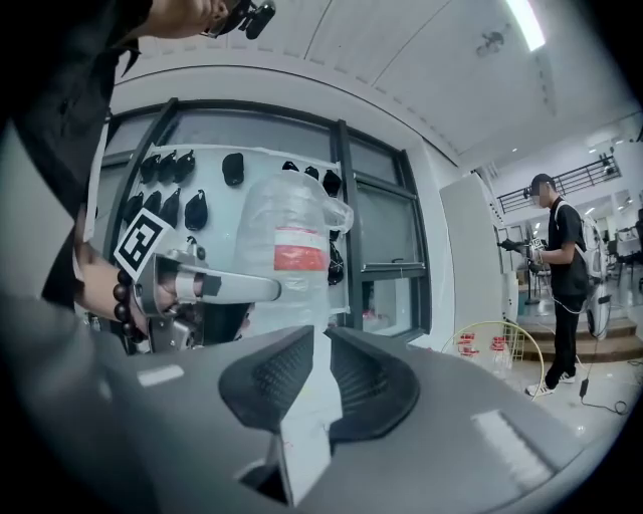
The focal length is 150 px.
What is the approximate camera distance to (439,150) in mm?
1544

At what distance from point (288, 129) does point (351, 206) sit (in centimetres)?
98.7

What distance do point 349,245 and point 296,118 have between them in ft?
4.411

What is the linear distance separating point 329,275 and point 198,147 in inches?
55.03

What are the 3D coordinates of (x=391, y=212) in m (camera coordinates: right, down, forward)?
(0.655, -0.424, 1.395)

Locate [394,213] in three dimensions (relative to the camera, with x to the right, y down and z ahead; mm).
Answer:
(694, -420, 1409)

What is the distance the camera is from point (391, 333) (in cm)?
131.6

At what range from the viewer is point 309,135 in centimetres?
125.6

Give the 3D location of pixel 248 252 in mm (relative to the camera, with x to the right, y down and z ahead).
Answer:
(-175, -7, 331)

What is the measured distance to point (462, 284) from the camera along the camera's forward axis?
105.5 cm

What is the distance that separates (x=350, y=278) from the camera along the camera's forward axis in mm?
1049

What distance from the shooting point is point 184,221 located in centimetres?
76.5

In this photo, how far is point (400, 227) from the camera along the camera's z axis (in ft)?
4.628

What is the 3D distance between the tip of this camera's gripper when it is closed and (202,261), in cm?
17.3

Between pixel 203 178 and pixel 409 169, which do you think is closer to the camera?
pixel 203 178

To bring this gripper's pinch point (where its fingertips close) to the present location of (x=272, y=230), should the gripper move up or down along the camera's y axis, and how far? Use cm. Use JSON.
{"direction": "up", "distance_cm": 11.0}

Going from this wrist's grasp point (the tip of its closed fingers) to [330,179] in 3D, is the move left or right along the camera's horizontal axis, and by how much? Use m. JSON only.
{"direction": "right", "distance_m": 0.051}

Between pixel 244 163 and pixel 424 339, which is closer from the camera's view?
pixel 244 163

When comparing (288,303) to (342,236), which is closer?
(288,303)

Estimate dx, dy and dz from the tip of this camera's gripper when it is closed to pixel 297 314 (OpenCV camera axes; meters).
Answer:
(-0.054, 0.083, 0.227)

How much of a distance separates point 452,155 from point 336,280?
8.562 feet

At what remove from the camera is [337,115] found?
120.2 cm

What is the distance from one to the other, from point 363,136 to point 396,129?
1.265ft

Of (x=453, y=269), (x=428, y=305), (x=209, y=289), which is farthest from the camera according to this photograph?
(x=428, y=305)

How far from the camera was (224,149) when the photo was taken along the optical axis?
89.2cm

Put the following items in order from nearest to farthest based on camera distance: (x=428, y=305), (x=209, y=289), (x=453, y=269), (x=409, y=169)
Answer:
(x=209, y=289), (x=453, y=269), (x=428, y=305), (x=409, y=169)

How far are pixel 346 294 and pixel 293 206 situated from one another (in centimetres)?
86.2
